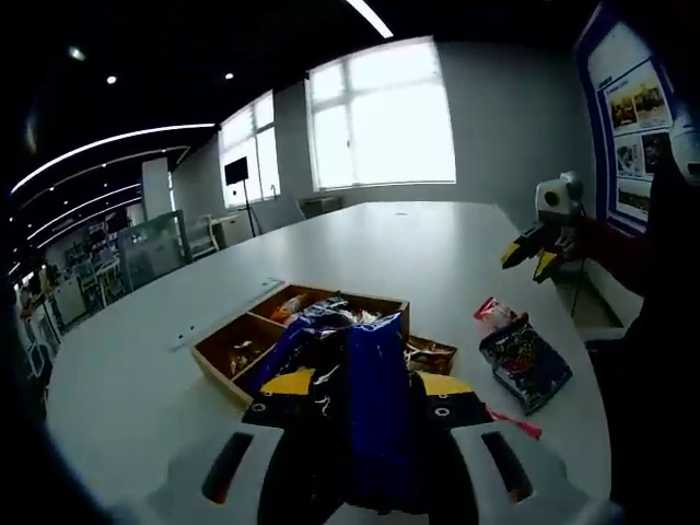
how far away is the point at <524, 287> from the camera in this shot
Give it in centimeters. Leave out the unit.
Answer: 35.1
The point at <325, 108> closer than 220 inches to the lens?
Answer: yep
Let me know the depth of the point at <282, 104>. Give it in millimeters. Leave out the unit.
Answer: 2493
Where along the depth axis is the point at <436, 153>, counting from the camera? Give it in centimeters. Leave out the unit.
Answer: 203.2
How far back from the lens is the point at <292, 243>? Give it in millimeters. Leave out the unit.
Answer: 842
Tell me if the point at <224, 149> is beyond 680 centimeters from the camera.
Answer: nope
